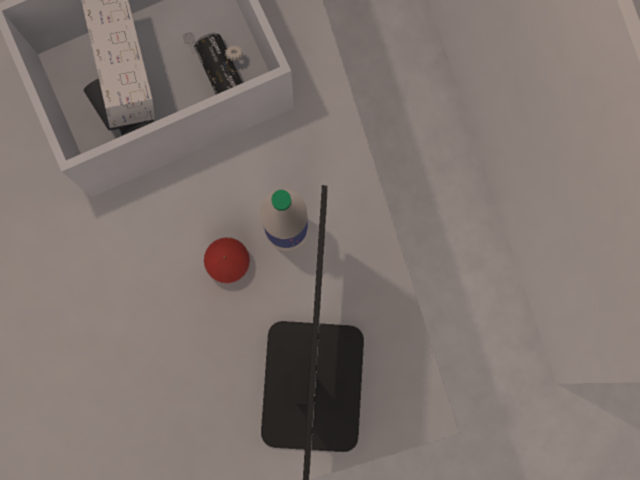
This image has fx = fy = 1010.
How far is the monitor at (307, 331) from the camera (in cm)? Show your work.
Actual span ≈ 16.4 cm
Edges: (269, 329), (362, 335)
Apparent span = √((362 − 269)² + (335 − 329)²) = 93 px
Distance = focal length × actual span / apparent span = 1010 × 16.4 / 93 = 178.1 cm
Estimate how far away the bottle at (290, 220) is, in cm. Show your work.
Actual span ≈ 7.2 cm
Edges: (262, 220), (307, 220)
Apparent span = 307 − 262 = 45 px
Distance = focal length × actual span / apparent span = 1010 × 7.2 / 45 = 161.6 cm
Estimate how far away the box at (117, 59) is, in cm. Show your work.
Actual span ≈ 7.4 cm
Edges: (96, 64), (141, 54)
Apparent span = √((141 − 96)² + (64 − 54)²) = 46 px
Distance = focal length × actual span / apparent span = 1010 × 7.4 / 46 = 162.5 cm
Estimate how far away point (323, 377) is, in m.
1.765
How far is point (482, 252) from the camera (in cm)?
249.0
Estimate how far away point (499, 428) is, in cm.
242.8
